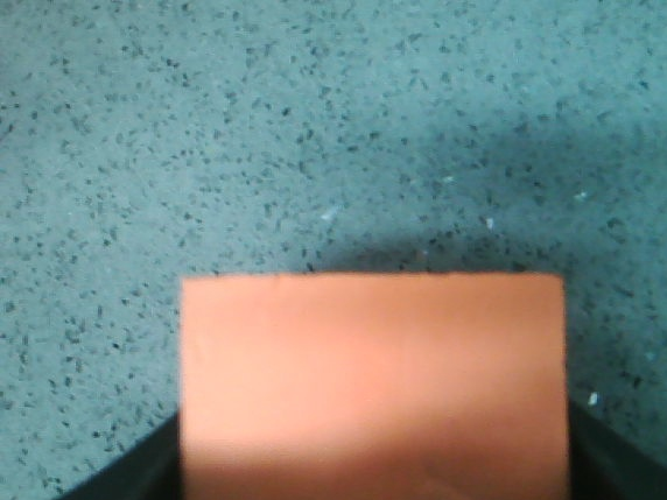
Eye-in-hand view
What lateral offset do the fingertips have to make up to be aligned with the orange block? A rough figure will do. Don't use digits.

two millimetres to the left

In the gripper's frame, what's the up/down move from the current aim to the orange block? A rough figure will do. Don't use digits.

eighteen millimetres up

